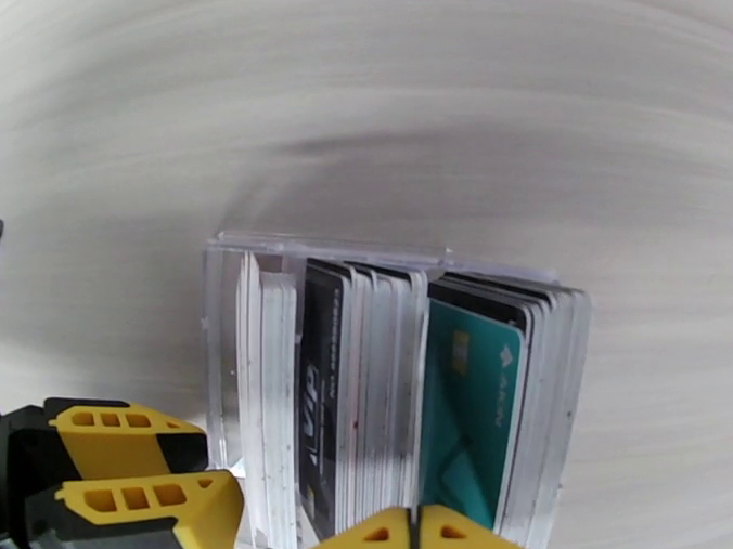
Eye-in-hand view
Which of the teal card near column 473, row 350 or the black credit card near column 325, row 290 would come nearer the other if slid leftward in the camera's view?
1: the black credit card 2: the teal card
Answer:
2
Which would be the incorrect pick if the instruction was 'take the one on the right in this view', the black credit card near column 325, row 290 or the teal card near column 473, row 350?
1: the black credit card 2: the teal card
Answer:
1
